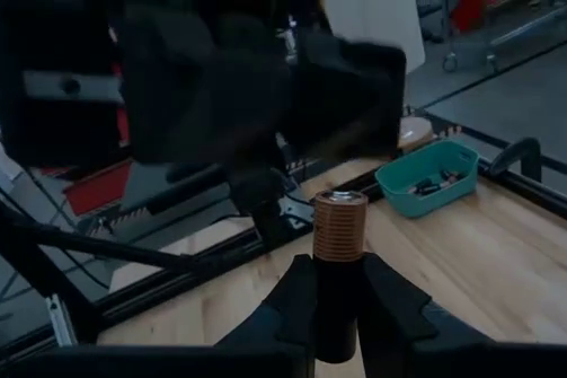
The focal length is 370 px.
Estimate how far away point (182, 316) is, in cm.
60.0
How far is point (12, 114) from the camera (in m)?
0.133
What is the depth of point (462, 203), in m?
0.586
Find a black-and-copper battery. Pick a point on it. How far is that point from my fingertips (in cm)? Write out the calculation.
Where the fingertips would meet: at (327, 268), depth ≈ 10.9 cm
Black-and-copper battery: at (339, 207), depth ≈ 9.0 cm
Ahead = object depth - fingertip depth = 9.0 - 10.9 = -1.9 cm
Right of the fingertips ≈ 0.1 cm
Down from the fingertips ≈ -1.8 cm
Straight-line distance = √(ahead² + right² + down²) = √((-1.9)² + 0.1² + (-1.8)²) = 2.6 cm
